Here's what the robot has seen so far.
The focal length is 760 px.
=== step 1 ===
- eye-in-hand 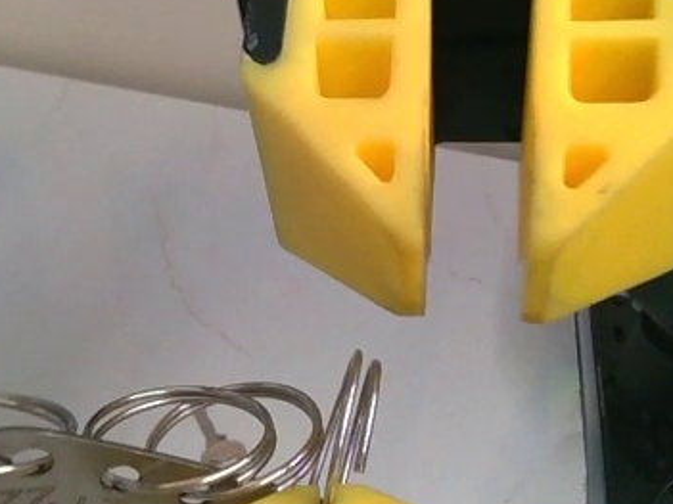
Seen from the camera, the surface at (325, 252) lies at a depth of 0.101 m.
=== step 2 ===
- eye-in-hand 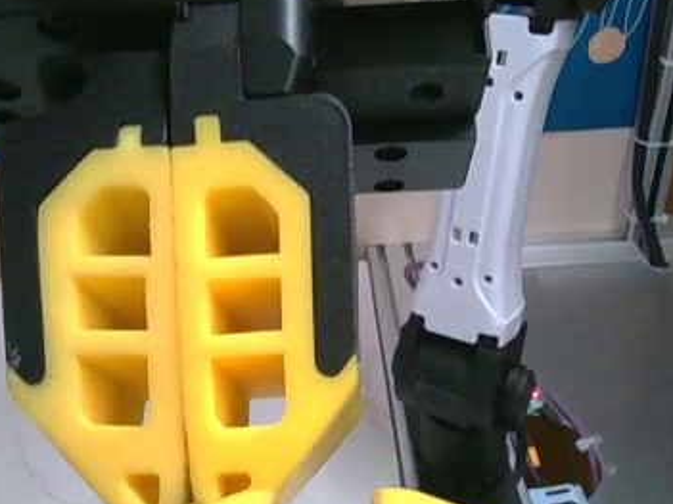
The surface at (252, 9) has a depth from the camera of 0.106 m.
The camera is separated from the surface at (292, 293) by 0.104 m.
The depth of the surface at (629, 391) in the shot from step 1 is 0.459 m.
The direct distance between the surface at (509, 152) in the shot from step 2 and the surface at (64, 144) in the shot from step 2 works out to 0.353 m.
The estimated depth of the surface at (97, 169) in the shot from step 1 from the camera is 0.642 m.
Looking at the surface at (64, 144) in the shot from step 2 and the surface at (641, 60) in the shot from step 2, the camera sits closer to the surface at (64, 144) in the shot from step 2.
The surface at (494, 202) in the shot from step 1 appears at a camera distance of 0.664 m.
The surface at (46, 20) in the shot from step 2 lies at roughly 0.109 m from the camera.
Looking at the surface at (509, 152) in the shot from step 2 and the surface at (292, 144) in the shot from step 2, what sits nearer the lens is the surface at (292, 144) in the shot from step 2.
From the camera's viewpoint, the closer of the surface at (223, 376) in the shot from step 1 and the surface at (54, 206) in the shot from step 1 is the surface at (223, 376) in the shot from step 1.
